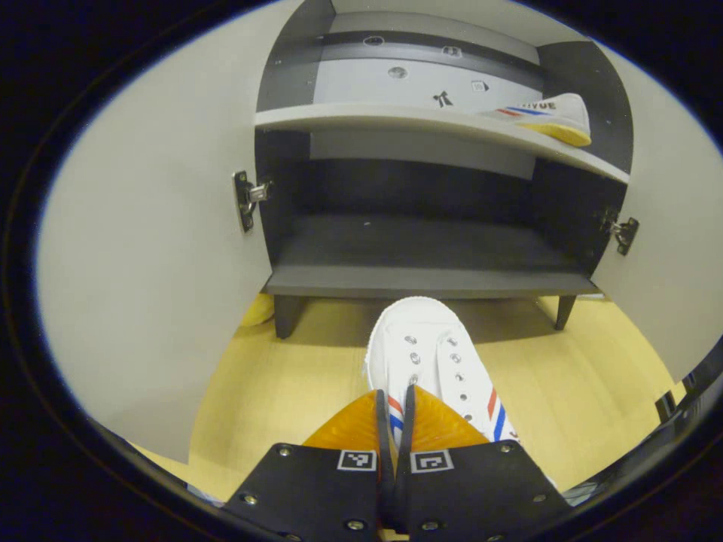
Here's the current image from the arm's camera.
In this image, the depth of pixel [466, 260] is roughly 27.9 cm.
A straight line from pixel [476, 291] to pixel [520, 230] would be 26.3 cm long.
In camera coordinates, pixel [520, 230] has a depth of 38.1 cm.
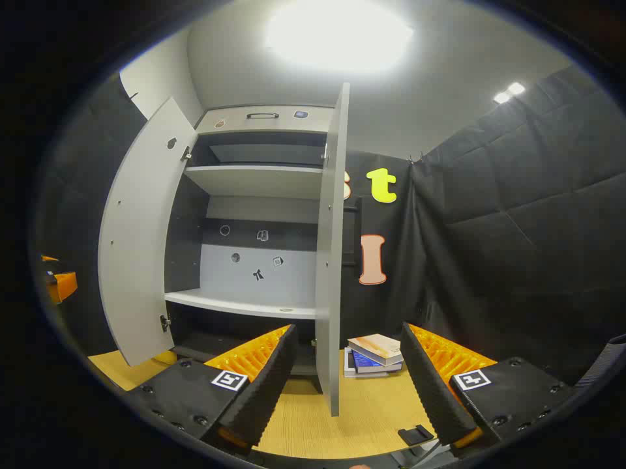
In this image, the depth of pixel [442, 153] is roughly 91.6 cm.
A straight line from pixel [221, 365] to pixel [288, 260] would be 73.7 cm long.
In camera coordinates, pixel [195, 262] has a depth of 74.3 cm.
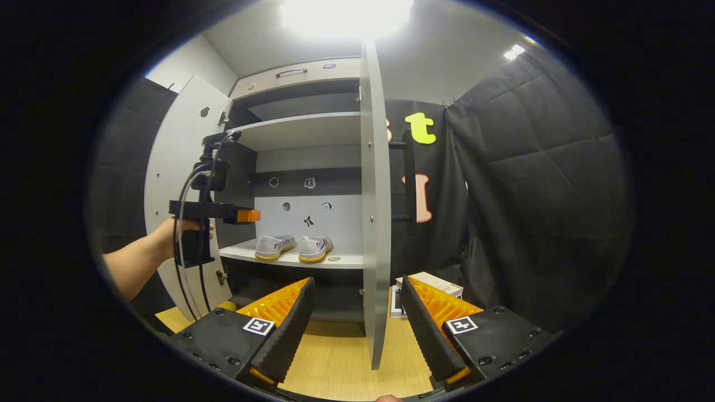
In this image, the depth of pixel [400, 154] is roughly 102.1 cm.
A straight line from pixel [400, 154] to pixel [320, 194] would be 58.7 cm long.
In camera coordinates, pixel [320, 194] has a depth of 71.8 cm.
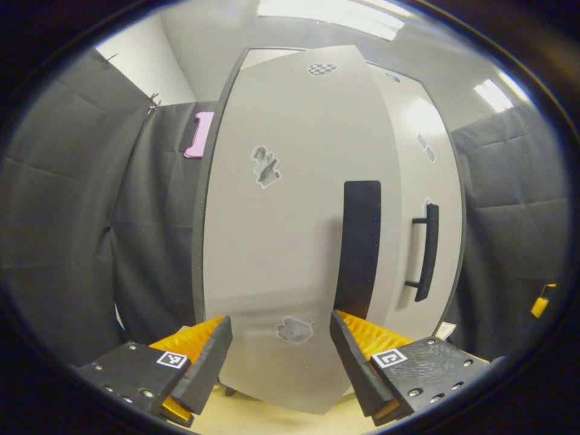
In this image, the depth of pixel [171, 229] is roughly 80.6 cm.
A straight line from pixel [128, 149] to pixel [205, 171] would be 94.8 cm long.
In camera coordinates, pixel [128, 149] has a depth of 73.1 cm.
